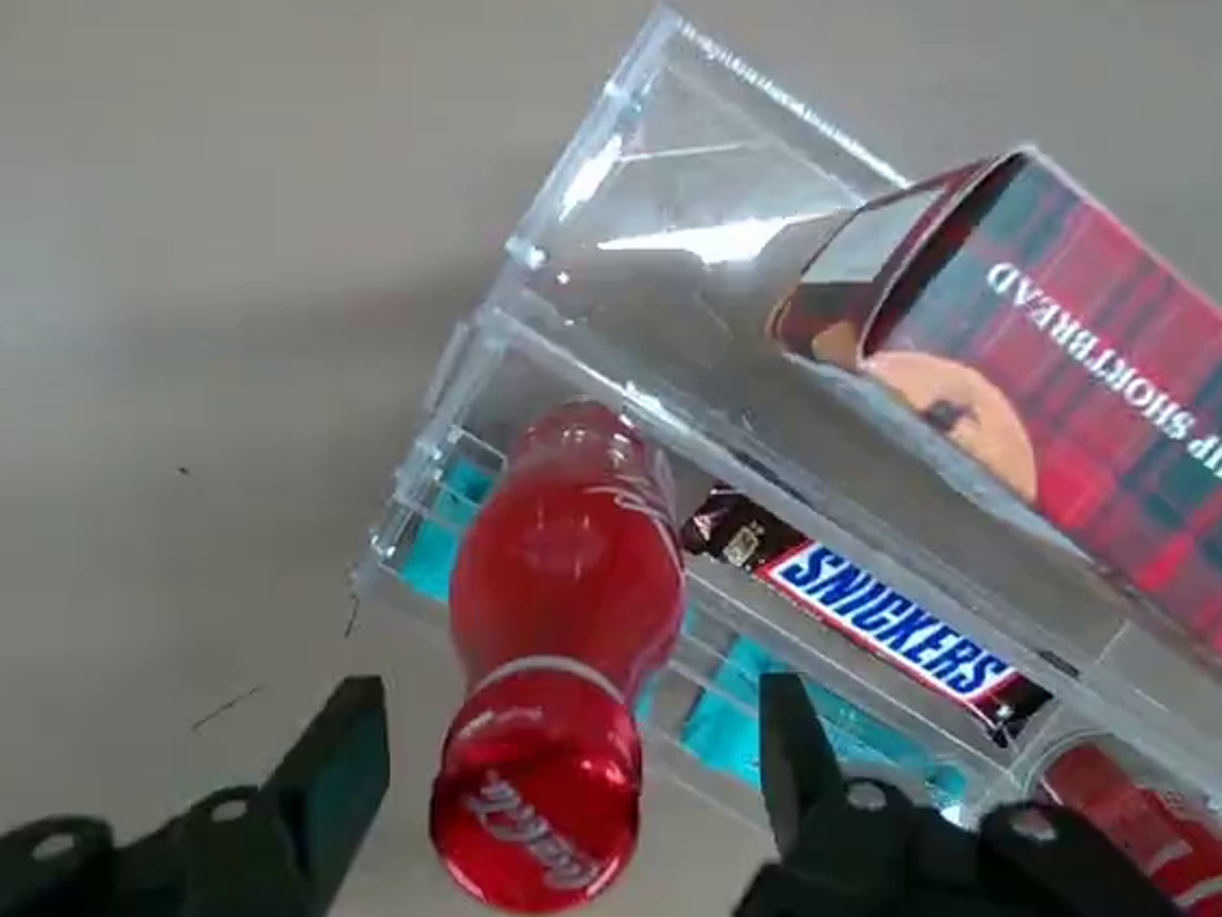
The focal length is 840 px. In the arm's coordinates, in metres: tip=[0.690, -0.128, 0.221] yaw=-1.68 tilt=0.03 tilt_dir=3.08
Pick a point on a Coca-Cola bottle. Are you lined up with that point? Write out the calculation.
Coca-Cola bottle: at (553, 647)
Going straight down, the gripper lands at: (578, 694)
Gap right in the image ≈ -0.002 m
Gap up in the image ≈ 0.020 m
Image right, in the arm's axes = (cos(yaw), sin(yaw)) = (cos(-1.68), sin(-1.68)) = (-0.109, -0.994)
Image up, in the arm's axes = (-sin(yaw), cos(yaw)) = (0.994, -0.109)
Move = gap right × image right + gap up × image up = -0.002 × (-0.109, -0.994) + 0.020 × (0.994, -0.109) = (0.020, 0.000) m
Target = tip + move = (0.690, -0.128) + (0.020, 0.000) = (0.710, -0.128) m
Distance to move = √(0.020² + 0.000²) = 0.02000 m
Lined up (within 0.02 m)? 0.02000 ≥ 0.02, so no
